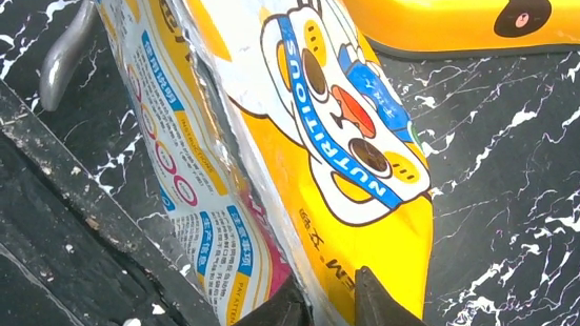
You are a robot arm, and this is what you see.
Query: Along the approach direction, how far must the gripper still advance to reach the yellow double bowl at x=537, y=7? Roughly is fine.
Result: About 30cm.
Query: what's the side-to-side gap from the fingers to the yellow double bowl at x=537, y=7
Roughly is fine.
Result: About 18cm to the right, I think.
